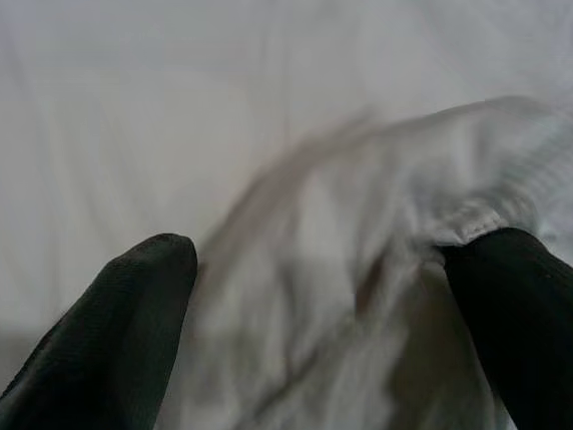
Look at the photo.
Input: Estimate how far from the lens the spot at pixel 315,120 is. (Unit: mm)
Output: Around 142 millimeters.
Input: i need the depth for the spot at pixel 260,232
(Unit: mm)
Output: Somewhere near 95 millimeters.
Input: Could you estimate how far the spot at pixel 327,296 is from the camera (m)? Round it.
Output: 0.09 meters, roughly.
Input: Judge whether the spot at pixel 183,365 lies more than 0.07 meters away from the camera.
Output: Yes
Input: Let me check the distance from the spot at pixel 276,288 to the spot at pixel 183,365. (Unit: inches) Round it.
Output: roughly 1 inch
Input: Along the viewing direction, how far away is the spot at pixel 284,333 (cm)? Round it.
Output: Depth: 9 centimeters.
